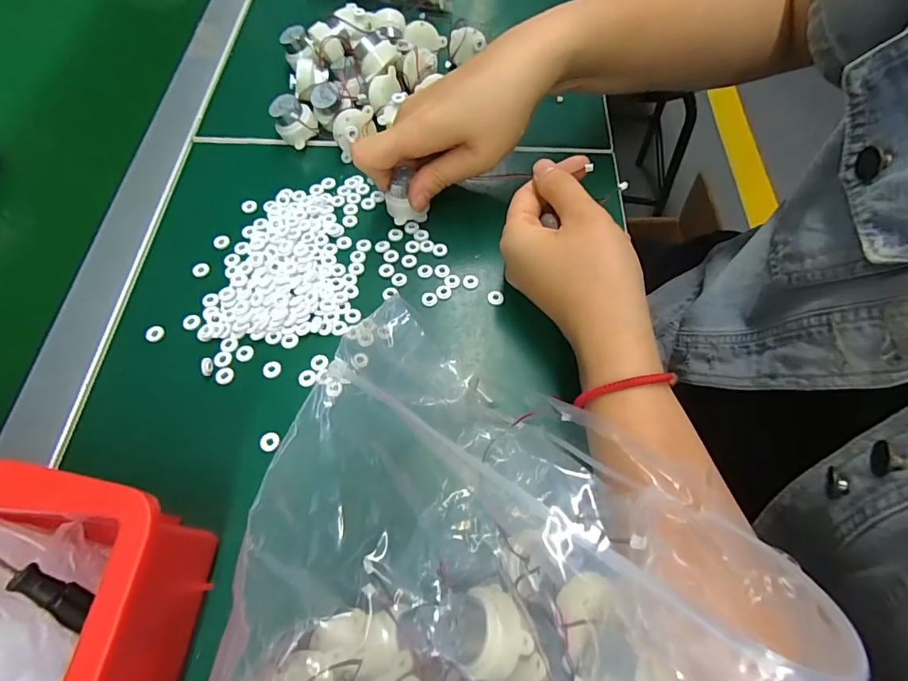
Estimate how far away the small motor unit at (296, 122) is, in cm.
36.5
